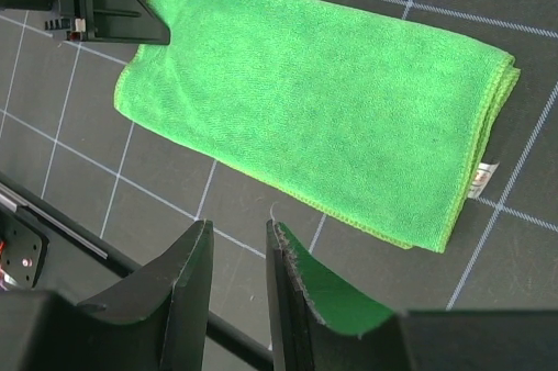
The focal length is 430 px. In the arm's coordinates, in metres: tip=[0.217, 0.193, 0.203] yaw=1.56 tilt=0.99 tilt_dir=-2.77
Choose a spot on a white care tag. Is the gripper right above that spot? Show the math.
White care tag: pixel (483, 172)
Where the gripper would land: (365, 206)
Gap right in the image ≈ 0.073 m
Gap up in the image ≈ 0.023 m
Image right, in the arm's axes = (cos(yaw), sin(yaw)) = (cos(1.56), sin(1.56)) = (0.011, 1.000)
Image up, in the arm's axes = (-sin(yaw), cos(yaw)) = (-1.000, 0.011)
Move = gap right × image right + gap up × image up = 0.073 × (0.011, 1.000) + 0.023 × (-1.000, 0.011) = (-0.022, 0.073) m
New position = tip + move = (0.217, 0.193) + (-0.022, 0.073) = (0.195, 0.266) m
Length of the move = √((-0.022)² + 0.073²) = 0.076 m
Lined up (within 0.02 m)? 0.076 ≥ 0.02, so no
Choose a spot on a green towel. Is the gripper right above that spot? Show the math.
Green towel: pixel (361, 112)
Where the gripper would land: (365, 206)
Gap right in the image ≈ -0.002 m
Gap up in the image ≈ 0.066 m
Image right, in the arm's axes = (cos(yaw), sin(yaw)) = (cos(1.56), sin(1.56)) = (0.011, 1.000)
Image up, in the arm's axes = (-sin(yaw), cos(yaw)) = (-1.000, 0.011)
Move = gap right × image right + gap up × image up = -0.002 × (0.011, 1.000) + 0.066 × (-1.000, 0.011) = (-0.066, -0.001) m
New position = tip + move = (0.217, 0.193) + (-0.066, -0.001) = (0.151, 0.192) m
Length of the move = √((-0.066)² + (-0.001)²) = 0.066 m
Lined up (within 0.02 m)? 0.066 ≥ 0.02, so no
